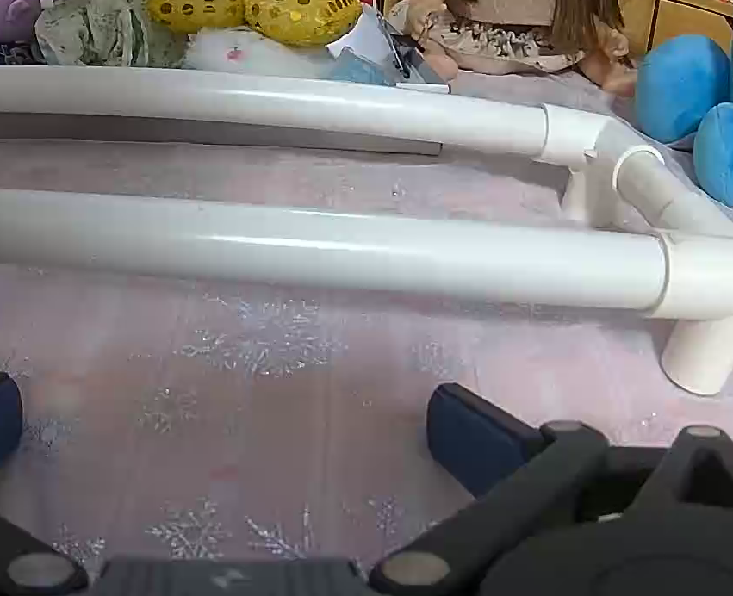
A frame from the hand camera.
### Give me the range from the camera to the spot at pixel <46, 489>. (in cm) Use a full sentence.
The spot at pixel <46, 489> sits 12.6 centimetres from the camera.

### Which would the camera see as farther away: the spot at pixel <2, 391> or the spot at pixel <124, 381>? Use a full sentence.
Between the spot at pixel <2, 391> and the spot at pixel <124, 381>, the greater distance from the camera belongs to the spot at pixel <124, 381>.

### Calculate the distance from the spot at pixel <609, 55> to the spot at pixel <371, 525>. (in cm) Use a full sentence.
distance from the spot at pixel <609, 55> to the spot at pixel <371, 525> is roughly 41.7 centimetres

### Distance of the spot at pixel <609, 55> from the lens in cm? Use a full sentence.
The camera sees the spot at pixel <609, 55> at a depth of 43.4 centimetres.

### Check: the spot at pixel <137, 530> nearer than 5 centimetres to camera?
no

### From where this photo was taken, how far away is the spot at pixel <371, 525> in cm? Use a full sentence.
The image puts the spot at pixel <371, 525> at a depth of 13.5 centimetres.

